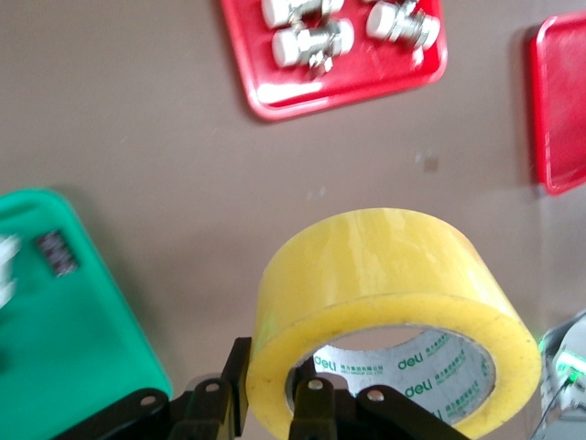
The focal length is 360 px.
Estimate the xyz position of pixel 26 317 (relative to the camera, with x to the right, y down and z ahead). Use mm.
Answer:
(-321, 111, 418)

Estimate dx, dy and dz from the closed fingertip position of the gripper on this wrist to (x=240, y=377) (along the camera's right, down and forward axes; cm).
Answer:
(-1.0, -0.6, -3.4)

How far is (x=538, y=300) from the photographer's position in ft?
2.639

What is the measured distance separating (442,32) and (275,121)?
316mm

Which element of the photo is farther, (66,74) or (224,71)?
(224,71)

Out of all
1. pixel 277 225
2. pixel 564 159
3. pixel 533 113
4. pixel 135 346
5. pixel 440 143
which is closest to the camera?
pixel 135 346

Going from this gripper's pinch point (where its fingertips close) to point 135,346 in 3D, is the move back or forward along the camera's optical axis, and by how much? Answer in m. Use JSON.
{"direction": "forward", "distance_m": 0.286}

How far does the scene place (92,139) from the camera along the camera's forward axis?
0.419 m

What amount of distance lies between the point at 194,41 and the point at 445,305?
1.503 feet

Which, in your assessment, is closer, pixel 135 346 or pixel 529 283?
pixel 135 346

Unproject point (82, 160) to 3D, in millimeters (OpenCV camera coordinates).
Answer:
(-253, -75, 419)

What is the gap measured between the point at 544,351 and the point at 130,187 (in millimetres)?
957

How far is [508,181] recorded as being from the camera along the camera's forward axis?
0.704 metres

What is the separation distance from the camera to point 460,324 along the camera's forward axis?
11.4cm

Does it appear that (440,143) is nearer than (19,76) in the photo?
No

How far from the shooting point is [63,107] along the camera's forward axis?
40.3 centimetres

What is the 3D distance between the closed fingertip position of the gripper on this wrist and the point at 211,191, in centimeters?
35.3

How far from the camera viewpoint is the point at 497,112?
2.178 feet

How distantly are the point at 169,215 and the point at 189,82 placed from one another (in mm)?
174

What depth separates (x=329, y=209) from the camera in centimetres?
55.9

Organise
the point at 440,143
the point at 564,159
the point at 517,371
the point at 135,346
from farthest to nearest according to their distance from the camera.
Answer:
the point at 564,159 → the point at 440,143 → the point at 135,346 → the point at 517,371

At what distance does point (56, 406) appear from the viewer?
44.6cm

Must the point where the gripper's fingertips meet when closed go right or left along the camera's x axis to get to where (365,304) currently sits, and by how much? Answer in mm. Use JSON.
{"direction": "right", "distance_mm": 32}

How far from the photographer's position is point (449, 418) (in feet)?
0.494

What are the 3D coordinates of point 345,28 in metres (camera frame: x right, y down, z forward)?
(0.066, -0.261, 0.471)

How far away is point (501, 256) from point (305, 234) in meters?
0.723

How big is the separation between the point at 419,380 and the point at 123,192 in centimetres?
40.3
